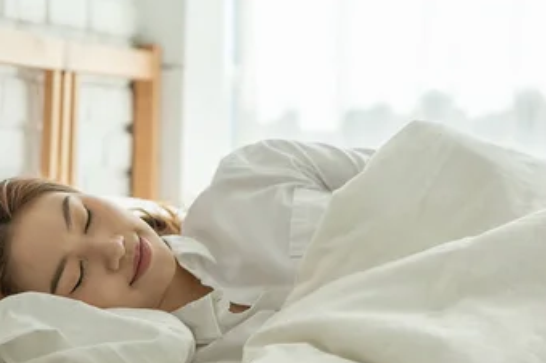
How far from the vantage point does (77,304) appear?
6.01 feet

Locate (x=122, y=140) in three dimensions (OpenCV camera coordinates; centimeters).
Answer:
(-33, -9, 311)

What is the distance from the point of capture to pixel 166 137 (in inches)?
125

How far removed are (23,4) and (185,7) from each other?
1.75 feet

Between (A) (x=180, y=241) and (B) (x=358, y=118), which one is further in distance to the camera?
(B) (x=358, y=118)

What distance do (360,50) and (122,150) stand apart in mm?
568

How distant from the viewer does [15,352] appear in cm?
179

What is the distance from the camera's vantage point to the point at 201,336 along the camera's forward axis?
196 cm

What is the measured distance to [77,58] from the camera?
278 centimetres

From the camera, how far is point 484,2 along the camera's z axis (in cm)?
295

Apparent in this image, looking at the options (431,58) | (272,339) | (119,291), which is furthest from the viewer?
(431,58)

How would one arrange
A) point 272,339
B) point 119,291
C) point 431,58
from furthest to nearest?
point 431,58 > point 119,291 > point 272,339

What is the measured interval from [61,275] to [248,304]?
0.28 metres

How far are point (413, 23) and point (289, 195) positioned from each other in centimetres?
94

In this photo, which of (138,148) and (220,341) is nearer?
(220,341)

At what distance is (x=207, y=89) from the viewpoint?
126 inches

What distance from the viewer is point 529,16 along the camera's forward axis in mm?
2905

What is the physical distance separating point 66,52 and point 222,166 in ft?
1.99

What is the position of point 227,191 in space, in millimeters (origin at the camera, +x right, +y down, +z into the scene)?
(-72, 17, 2230)

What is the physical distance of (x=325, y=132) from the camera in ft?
10.1

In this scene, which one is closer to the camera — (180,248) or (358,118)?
(180,248)

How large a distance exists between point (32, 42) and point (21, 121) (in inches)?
6.7

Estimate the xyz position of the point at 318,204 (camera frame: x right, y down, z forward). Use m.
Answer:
(0.07, 0.04, 2.15)
